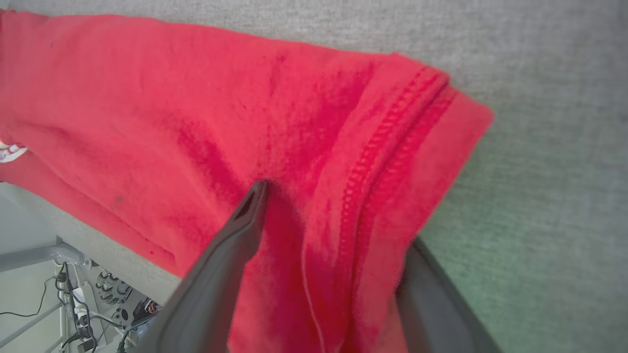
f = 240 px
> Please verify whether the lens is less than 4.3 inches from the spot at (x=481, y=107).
Yes
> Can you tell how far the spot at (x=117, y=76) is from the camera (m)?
0.133 metres
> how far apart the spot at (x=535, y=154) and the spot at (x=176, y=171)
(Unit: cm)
15.5 centimetres
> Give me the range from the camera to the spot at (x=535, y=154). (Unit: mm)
73 millimetres
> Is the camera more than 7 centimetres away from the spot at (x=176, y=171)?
Yes
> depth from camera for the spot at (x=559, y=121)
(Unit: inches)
2.7 inches
